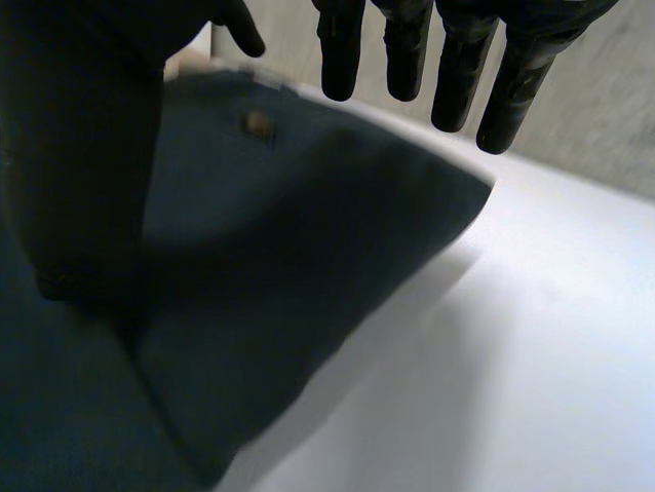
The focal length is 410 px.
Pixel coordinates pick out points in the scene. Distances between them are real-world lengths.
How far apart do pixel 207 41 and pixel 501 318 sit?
2.739 ft

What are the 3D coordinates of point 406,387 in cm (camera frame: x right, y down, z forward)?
(3.2, 5.8, 16.6)

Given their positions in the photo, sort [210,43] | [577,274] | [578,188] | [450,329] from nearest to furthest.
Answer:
[450,329] < [577,274] < [578,188] < [210,43]

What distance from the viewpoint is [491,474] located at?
0.140m

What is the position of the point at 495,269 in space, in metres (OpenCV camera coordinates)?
(0.108, 0.015, 0.261)

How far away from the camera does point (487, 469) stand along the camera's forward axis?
141 mm

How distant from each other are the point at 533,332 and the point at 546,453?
0.075m

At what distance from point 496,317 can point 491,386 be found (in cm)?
5.2

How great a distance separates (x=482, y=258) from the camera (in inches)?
10.69

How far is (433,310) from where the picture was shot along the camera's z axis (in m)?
0.213

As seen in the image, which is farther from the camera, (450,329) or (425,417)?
(450,329)

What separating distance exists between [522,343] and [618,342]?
0.062 meters

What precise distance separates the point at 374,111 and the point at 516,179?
281 millimetres

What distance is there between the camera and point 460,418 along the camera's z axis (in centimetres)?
15.7

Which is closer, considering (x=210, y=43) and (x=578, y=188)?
(x=578, y=188)

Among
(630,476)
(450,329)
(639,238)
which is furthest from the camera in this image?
(639,238)

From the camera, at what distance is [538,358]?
195 mm

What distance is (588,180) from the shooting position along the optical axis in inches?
20.30

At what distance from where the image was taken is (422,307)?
0.702 feet

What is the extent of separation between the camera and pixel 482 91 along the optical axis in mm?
560

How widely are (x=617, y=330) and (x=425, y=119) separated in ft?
1.522

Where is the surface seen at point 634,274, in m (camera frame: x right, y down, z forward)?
(0.223, 0.021, 0.293)

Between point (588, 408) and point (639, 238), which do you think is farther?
point (639, 238)
